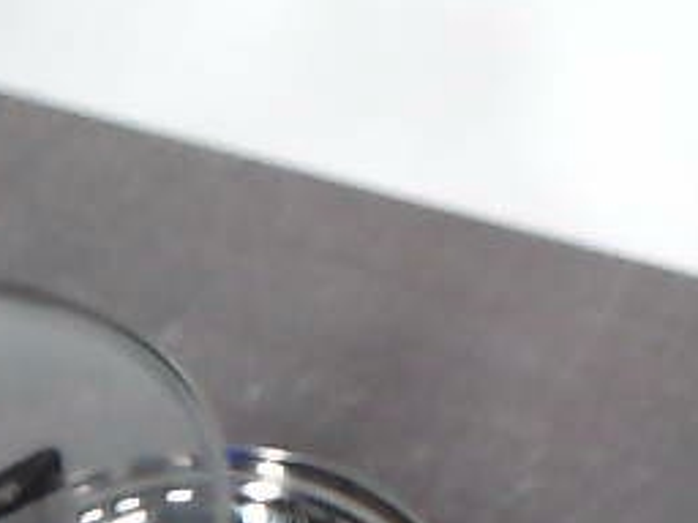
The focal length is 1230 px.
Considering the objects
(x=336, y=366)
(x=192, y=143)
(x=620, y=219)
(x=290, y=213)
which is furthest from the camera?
(x=192, y=143)

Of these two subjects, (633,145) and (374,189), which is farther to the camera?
(374,189)

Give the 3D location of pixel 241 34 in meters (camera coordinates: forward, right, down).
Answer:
(0.916, -0.079, -0.168)

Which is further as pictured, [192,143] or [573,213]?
[192,143]

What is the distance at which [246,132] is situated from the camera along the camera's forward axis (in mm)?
970

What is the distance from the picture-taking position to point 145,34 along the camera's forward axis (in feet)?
3.139

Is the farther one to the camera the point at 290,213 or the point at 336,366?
the point at 290,213

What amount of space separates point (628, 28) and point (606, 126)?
0.247 feet

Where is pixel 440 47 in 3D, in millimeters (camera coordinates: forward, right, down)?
(847, 63, -149)

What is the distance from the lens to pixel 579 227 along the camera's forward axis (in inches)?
34.57

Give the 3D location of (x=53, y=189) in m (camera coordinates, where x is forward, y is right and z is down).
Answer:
(0.956, -0.222, -0.055)

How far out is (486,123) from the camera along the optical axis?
2.838ft

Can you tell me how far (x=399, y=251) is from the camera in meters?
0.883

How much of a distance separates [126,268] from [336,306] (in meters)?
0.154

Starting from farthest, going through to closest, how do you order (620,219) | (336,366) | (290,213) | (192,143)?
(192,143)
(290,213)
(620,219)
(336,366)

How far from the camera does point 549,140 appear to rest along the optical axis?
0.848m

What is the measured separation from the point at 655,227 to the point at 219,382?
0.319 m

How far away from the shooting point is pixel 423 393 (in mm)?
771

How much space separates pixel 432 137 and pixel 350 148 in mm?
72

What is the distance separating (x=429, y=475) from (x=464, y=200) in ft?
0.857

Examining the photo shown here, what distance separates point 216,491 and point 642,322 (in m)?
0.379

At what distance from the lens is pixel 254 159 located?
97.9 cm

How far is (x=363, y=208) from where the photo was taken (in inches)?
36.50
